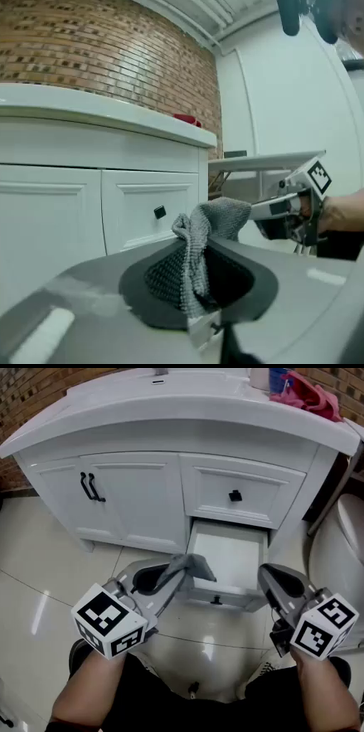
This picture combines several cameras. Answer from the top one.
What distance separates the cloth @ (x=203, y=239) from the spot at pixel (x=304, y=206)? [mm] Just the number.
205
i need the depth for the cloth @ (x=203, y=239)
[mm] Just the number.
102
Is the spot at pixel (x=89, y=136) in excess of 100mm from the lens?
Yes.
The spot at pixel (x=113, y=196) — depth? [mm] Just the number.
263
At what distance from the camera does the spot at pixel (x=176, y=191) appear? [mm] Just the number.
373
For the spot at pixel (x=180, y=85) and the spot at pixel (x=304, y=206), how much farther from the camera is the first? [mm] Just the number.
794
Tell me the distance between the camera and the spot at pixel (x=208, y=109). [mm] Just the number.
1217
